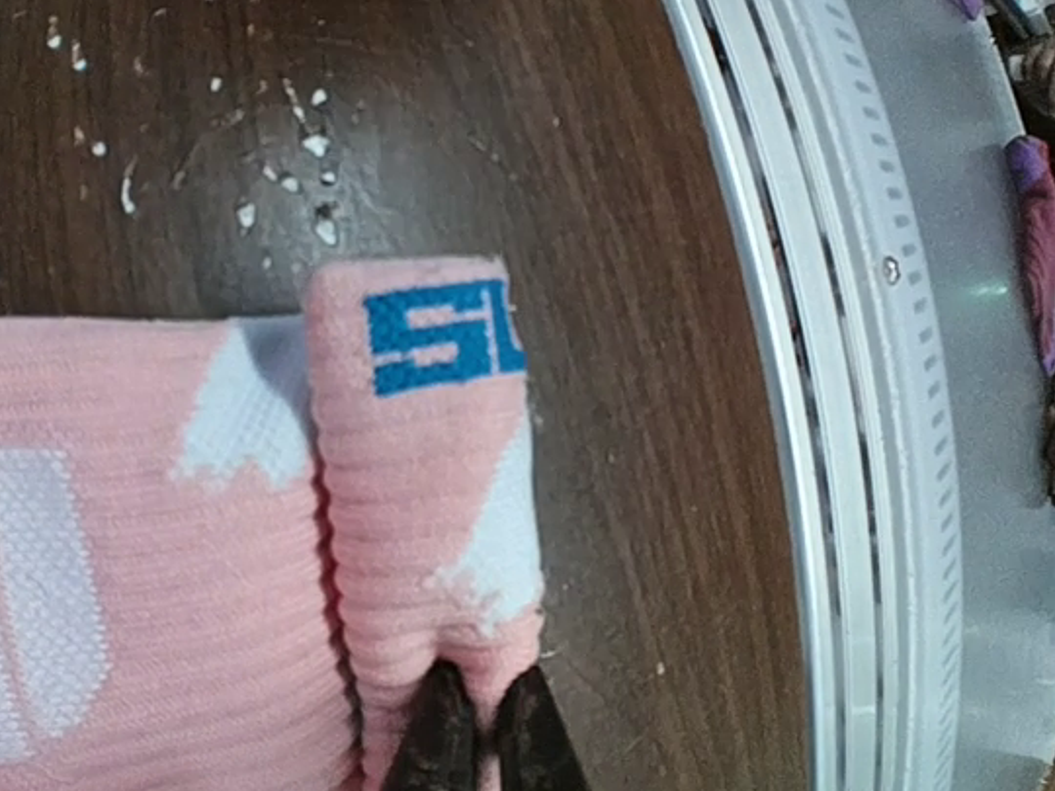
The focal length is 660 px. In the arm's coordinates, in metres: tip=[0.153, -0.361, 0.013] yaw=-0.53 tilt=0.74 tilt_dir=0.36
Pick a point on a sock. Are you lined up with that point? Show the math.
Sock: at (415, 354)
Where the gripper would land if lowered straight down: (449, 673)
Offset right in the image ≈ -0.019 m
Offset up in the image ≈ 0.050 m
Image right, in the arm's axes = (cos(yaw), sin(yaw)) = (cos(-0.53), sin(-0.53)) = (0.863, -0.506)
Image up, in the arm's axes = (-sin(yaw), cos(yaw)) = (0.506, 0.863)
Move = offset right × image right + offset up × image up = -0.019 × (0.863, -0.506) + 0.050 × (0.506, 0.863) = (0.009, 0.053) m
New position = tip + move = (0.153, -0.361) + (0.009, 0.053) = (0.162, -0.308) m
Distance to move = √(0.009² + 0.053²) = 0.054 m
Lined up (within 0.02 m)? 0.054 ≥ 0.02, so no
